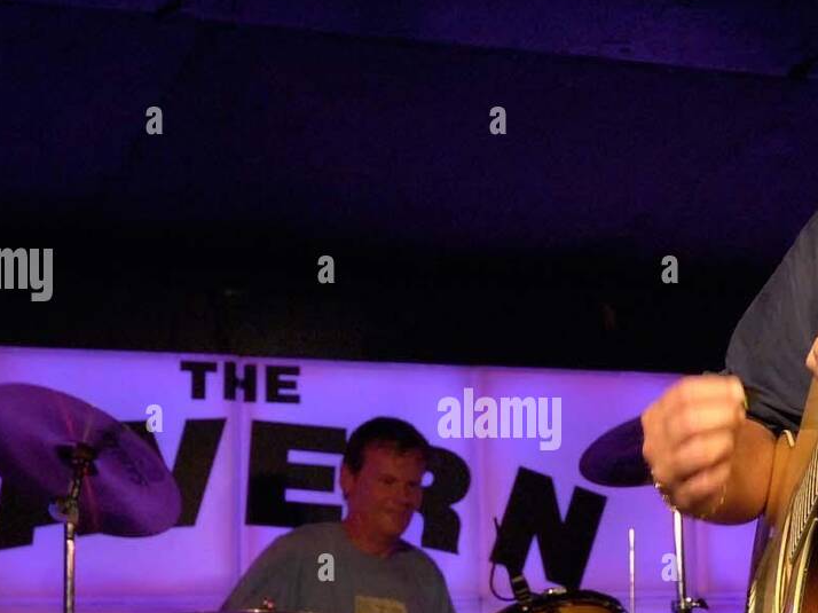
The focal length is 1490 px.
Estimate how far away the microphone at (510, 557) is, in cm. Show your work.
Edges: (516, 519), (514, 600)
True size parallel to the image plane ≈ 28.7 cm
Size in the image = √((516 − 514)² + (600 − 519)²) = 81 px
Distance from the camera = focal length × true size / size in the image = 1490 × 28.7 / 81 = 527.9 cm
